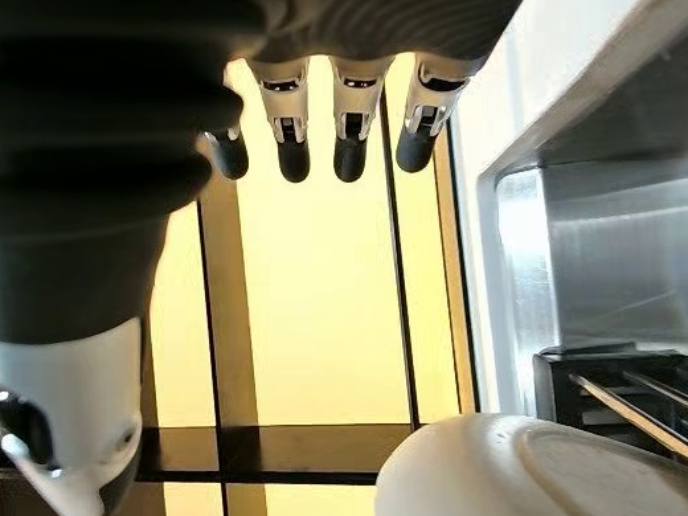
point (627, 237) depth value: 13.0 in
point (117, 434) range from camera: 2.6 in
point (450, 484) camera range: 3.9 in
distance point (627, 237) to point (208, 242): 17.2 in
camera range to point (561, 515): 3.5 in
farther of point (208, 242) and point (525, 191): point (208, 242)
